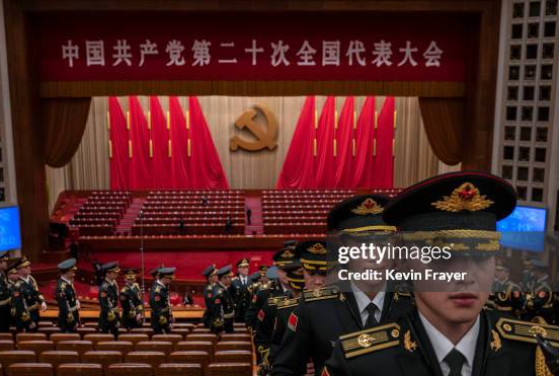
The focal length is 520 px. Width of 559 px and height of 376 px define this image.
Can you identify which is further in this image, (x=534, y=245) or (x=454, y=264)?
(x=534, y=245)

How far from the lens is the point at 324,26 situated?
36.1 ft

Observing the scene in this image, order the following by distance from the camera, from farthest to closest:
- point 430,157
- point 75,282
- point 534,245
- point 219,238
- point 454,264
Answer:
point 430,157
point 219,238
point 75,282
point 534,245
point 454,264

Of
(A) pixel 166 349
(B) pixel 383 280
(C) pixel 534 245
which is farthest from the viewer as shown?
(C) pixel 534 245

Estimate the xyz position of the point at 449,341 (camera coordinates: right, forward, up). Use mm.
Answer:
(455, 1408, -410)

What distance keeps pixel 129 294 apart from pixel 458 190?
20.6 ft

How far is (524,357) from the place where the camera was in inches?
57.8

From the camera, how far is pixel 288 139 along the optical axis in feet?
68.7

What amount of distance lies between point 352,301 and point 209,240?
38.4 ft

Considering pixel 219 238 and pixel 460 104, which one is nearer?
pixel 460 104

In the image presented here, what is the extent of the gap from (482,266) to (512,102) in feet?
33.6

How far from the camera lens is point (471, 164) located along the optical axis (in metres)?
11.3

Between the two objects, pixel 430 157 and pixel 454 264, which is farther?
pixel 430 157

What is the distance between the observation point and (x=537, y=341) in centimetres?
141

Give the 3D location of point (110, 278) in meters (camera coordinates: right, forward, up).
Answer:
(-2.24, 6.89, -1.19)

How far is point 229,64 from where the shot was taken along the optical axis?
10988 mm

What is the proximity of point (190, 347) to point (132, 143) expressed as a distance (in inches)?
636

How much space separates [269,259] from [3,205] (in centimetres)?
607

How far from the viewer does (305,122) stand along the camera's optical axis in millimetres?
20542

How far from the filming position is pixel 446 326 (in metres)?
1.40

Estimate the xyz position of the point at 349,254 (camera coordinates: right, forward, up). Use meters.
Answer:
(0.30, 2.21, -0.28)

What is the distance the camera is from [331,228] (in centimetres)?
248

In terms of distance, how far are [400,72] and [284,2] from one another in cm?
281
